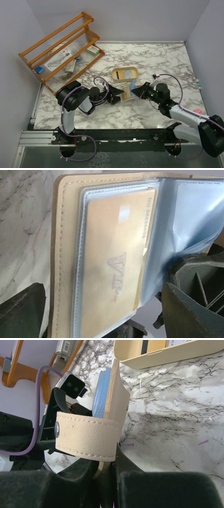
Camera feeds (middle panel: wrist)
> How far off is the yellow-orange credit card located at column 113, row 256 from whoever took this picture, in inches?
6.4 in.
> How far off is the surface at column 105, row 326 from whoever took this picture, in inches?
7.2 in.
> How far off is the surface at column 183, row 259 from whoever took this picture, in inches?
7.8 in.
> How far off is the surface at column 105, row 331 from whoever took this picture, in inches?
7.3 in.
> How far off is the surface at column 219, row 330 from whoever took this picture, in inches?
3.2 in.
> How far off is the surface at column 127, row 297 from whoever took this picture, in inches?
7.4 in.
